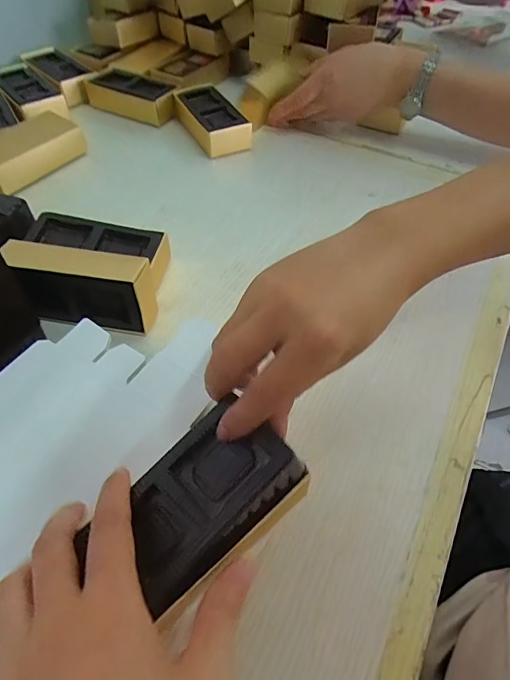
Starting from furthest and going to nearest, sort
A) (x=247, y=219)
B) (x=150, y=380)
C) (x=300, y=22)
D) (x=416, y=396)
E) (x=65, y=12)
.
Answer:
1. (x=65, y=12)
2. (x=300, y=22)
3. (x=247, y=219)
4. (x=416, y=396)
5. (x=150, y=380)

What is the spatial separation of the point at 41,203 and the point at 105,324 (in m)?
0.228

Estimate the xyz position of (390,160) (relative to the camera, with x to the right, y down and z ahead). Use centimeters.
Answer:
(16.1, -21.4, 51.4)

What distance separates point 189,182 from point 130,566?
0.400m

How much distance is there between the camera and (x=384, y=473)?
0.282 m

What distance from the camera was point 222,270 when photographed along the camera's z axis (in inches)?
15.75

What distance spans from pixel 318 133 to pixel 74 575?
53.8 cm

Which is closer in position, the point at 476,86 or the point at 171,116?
the point at 476,86

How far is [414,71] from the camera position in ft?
1.477

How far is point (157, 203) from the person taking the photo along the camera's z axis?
0.454 meters

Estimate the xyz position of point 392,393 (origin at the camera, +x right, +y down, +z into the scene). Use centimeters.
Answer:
(10.2, 4.0, 32.0)

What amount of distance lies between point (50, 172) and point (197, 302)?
11.15 inches

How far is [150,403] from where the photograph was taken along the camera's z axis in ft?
0.920

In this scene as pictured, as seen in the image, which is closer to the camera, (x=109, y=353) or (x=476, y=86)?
(x=109, y=353)

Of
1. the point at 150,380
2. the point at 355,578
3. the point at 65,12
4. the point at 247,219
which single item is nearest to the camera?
the point at 355,578

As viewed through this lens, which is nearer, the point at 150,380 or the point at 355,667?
the point at 355,667

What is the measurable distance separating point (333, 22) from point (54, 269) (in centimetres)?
45.6

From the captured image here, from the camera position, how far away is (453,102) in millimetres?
458

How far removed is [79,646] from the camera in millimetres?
150

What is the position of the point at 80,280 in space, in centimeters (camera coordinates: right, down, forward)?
(-12.8, -4.4, 31.6)

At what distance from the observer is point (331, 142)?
21.14 inches

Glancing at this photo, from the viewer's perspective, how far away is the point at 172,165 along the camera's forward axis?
0.495 metres

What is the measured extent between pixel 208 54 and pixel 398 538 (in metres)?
0.672
